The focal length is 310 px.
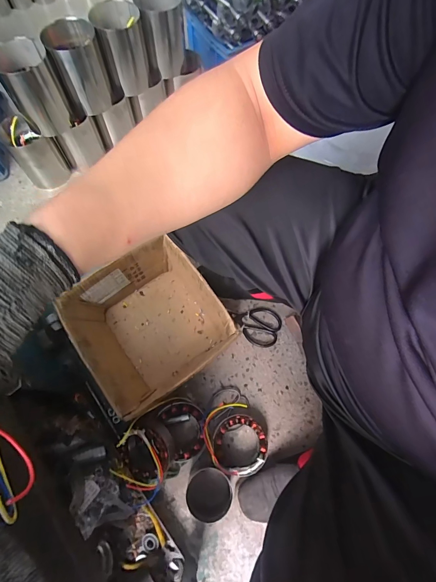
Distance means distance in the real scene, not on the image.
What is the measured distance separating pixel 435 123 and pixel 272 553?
0.375 metres

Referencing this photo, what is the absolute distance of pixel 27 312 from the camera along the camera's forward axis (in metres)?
0.194

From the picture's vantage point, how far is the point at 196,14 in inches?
41.81

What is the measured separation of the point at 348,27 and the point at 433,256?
0.168 meters

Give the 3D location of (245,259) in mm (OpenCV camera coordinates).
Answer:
(36, -40, 396)

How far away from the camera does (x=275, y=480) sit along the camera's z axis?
622 millimetres

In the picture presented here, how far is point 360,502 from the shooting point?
300 millimetres

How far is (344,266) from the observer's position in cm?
32.2

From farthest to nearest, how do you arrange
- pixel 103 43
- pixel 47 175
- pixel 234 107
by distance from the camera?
pixel 47 175 > pixel 103 43 > pixel 234 107

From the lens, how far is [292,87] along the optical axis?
9.87 inches

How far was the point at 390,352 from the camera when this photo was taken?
269 mm

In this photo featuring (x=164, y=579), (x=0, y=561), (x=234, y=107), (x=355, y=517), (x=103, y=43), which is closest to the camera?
(x=0, y=561)

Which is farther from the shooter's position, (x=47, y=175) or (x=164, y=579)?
(x=47, y=175)

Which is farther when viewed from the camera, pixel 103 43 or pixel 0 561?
pixel 103 43

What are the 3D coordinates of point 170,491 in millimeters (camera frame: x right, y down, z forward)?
(-100, 426, 655)

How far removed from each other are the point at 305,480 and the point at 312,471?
12 millimetres

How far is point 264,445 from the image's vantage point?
2.185 ft

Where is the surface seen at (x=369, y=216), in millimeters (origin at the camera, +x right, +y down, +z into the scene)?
(158, -78, 323)

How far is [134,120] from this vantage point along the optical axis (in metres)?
0.954

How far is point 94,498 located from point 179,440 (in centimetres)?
18.8

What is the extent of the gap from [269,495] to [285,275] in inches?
18.56

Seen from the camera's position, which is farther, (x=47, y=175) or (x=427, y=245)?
(x=47, y=175)

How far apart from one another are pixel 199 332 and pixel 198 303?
0.073 meters
